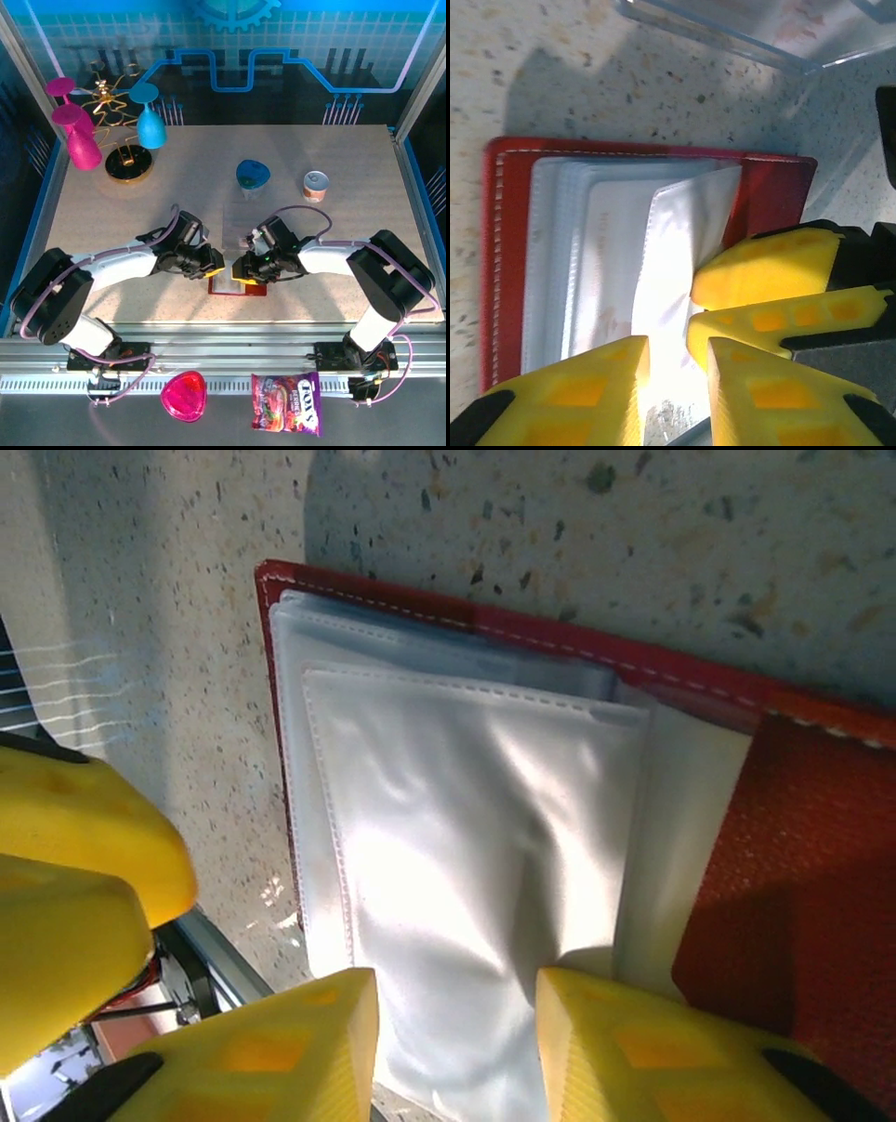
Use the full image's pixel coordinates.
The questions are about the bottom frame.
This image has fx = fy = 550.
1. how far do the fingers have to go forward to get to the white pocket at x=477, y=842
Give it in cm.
approx. 0.7 cm
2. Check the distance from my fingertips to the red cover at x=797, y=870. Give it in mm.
approx. 56 mm
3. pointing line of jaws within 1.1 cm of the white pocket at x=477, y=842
no
